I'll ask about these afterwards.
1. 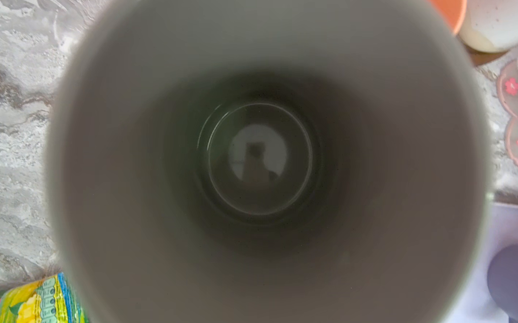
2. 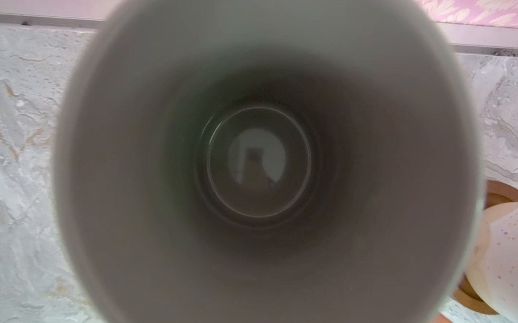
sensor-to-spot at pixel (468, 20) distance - 24 centimeters
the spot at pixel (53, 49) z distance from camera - 21 centimeters
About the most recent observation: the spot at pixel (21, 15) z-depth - 21 centimeters
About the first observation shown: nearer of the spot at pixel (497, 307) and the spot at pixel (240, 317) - the spot at pixel (240, 317)
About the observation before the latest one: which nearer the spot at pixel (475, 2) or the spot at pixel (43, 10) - the spot at pixel (475, 2)
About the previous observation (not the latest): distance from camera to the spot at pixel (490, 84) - 27 centimeters
